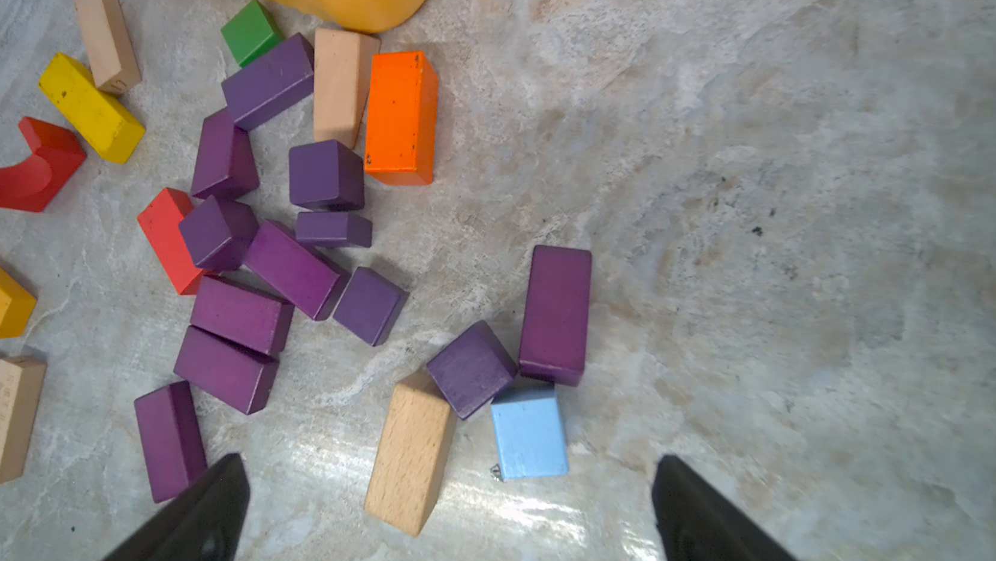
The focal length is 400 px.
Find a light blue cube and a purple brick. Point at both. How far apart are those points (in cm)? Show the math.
Light blue cube: pixel (527, 415), depth ≈ 19.4 cm
Purple brick: pixel (554, 332), depth ≈ 20.5 cm
Gap in the image plane ≈ 3.8 cm
Depth gap = 20.5 - 19.4 = 1.1 cm
Distance = √(gap in the image plane² + depth gap²) = √(3.8² + 1.1²) = 4.0 cm
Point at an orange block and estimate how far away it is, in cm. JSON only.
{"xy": [403, 85], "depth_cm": 21.8}
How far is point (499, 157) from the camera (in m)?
0.23
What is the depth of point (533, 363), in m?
0.20
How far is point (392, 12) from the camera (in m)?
0.23
